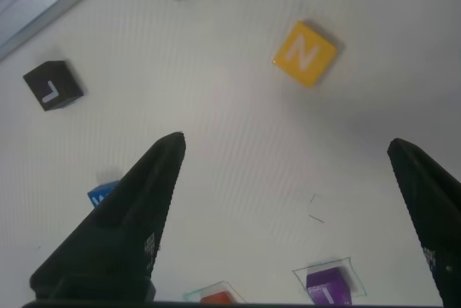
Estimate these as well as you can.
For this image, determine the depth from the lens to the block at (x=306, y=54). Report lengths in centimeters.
17
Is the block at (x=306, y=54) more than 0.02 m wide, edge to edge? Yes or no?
yes
